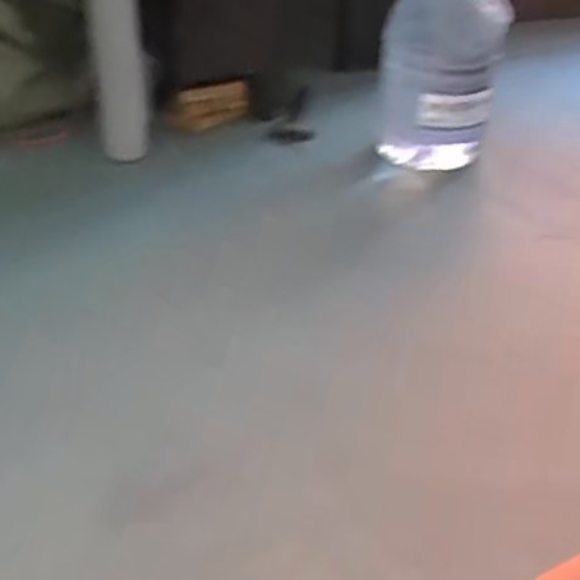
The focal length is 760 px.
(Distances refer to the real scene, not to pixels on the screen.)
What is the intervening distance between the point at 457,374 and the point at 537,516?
0.59 meters

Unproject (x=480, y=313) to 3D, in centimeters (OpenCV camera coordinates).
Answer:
(39.6, 4.9, 155.4)

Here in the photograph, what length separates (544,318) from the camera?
1512mm

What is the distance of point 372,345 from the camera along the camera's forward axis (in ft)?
5.27

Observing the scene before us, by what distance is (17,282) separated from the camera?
5.686ft

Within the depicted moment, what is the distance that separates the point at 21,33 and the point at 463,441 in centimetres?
129.9

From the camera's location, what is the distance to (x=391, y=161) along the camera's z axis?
1841 mm

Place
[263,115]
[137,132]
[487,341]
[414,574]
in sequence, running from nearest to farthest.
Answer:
[414,574] → [487,341] → [137,132] → [263,115]

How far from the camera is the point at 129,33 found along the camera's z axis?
5.032 feet

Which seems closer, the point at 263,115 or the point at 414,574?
the point at 414,574

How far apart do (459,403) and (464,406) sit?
0.053ft

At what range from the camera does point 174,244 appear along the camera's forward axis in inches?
69.92

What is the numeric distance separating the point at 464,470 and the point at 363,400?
0.857 feet

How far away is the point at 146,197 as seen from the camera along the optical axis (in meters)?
1.78

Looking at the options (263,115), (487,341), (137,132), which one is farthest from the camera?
(263,115)

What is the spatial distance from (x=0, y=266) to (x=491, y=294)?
108.6 cm

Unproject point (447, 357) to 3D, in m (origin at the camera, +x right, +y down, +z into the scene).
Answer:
(0.319, 0.136, 1.523)

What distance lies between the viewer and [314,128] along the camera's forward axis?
1910 millimetres

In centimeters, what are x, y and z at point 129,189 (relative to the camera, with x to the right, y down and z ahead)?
(-37.3, -23.4, 177.7)

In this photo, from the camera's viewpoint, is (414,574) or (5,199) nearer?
(414,574)

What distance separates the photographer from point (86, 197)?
1.79m

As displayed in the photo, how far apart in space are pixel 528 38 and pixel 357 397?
906 millimetres

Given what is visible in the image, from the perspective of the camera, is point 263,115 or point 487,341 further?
point 263,115
